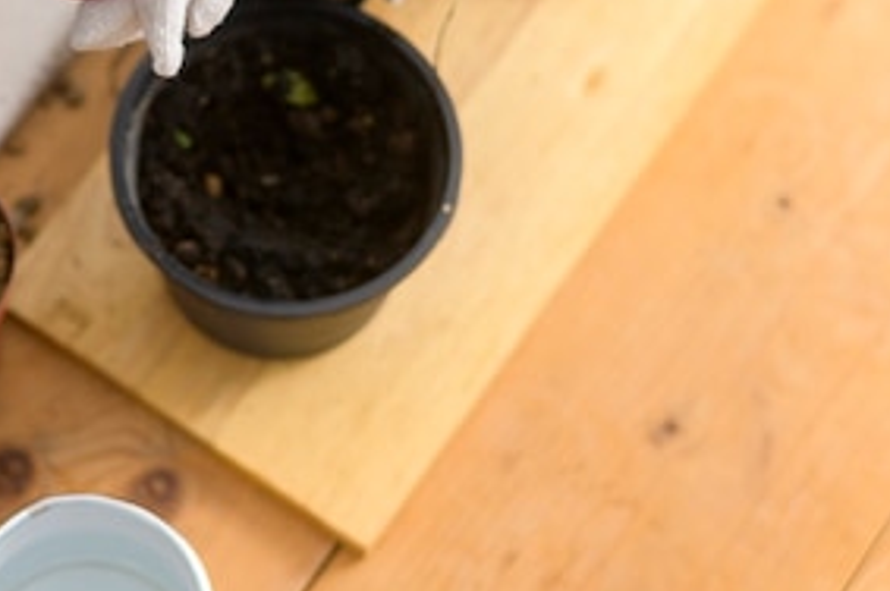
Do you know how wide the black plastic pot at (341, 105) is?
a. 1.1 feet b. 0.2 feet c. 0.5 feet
c. 0.5 feet
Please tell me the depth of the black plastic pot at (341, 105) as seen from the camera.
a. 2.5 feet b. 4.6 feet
b. 4.6 feet
